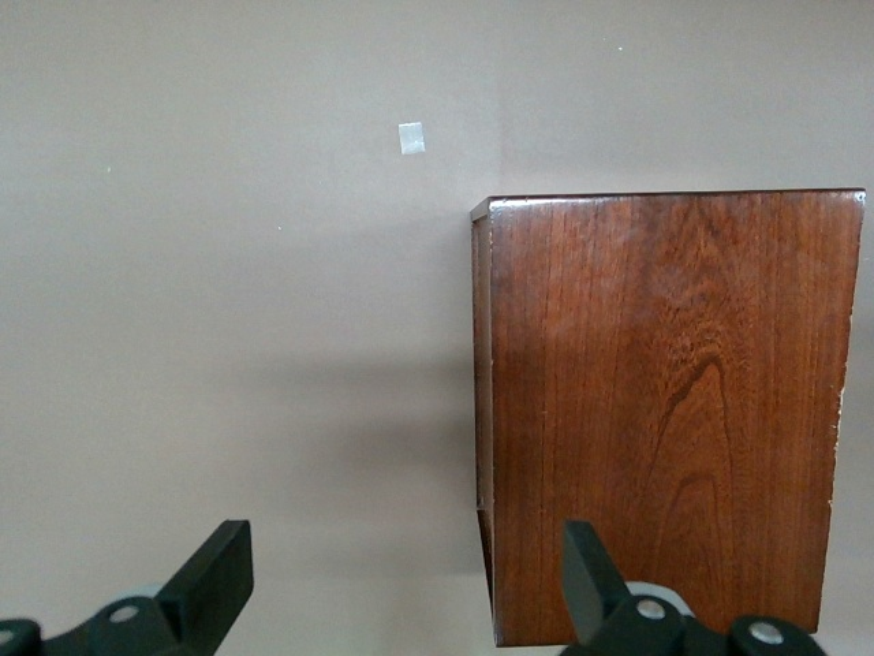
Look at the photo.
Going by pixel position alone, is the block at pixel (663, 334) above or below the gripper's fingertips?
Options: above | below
above
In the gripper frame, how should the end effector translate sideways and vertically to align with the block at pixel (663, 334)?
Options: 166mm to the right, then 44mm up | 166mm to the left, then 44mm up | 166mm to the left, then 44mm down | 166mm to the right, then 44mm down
166mm to the right, then 44mm up
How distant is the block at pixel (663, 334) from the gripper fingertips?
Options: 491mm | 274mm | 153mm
274mm
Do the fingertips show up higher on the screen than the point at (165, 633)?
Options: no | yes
yes
